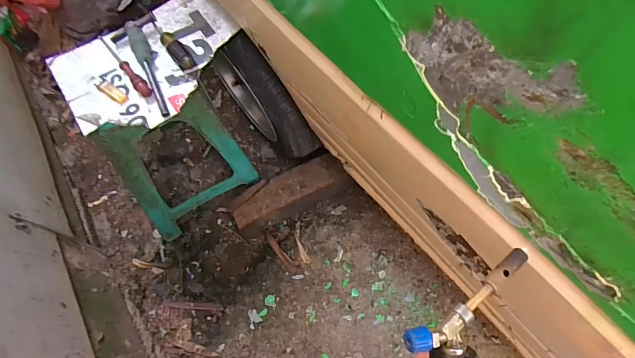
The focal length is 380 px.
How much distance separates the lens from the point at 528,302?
1.592ft

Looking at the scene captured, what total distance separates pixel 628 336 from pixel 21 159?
1209 mm

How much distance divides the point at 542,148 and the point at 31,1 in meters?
1.602

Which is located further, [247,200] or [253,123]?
[253,123]

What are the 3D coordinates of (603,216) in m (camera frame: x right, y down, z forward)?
(0.223, 0.029, 0.294)

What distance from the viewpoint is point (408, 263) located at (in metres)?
1.048

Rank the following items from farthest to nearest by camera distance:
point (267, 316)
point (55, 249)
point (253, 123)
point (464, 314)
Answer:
point (253, 123)
point (267, 316)
point (55, 249)
point (464, 314)

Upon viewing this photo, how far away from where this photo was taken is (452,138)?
0.390 m

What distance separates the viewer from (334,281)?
1043mm

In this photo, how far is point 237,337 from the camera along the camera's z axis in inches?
39.46

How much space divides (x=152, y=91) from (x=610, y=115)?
29.23 inches

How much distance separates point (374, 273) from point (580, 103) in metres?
0.850

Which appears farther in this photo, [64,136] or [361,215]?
[64,136]

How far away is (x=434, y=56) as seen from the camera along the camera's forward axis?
0.339 metres

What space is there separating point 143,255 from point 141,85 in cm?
54.5

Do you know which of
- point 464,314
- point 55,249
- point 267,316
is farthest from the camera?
point 267,316

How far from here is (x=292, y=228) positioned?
111.8 centimetres

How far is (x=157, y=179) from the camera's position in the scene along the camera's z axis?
122.0 cm

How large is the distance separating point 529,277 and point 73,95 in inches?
33.31

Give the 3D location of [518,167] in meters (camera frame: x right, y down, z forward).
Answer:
(0.180, -0.011, 0.341)

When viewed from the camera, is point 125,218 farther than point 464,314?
Yes

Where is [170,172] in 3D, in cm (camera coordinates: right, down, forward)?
(-46.4, -2.1, 123.0)

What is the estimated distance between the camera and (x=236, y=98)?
4.045ft
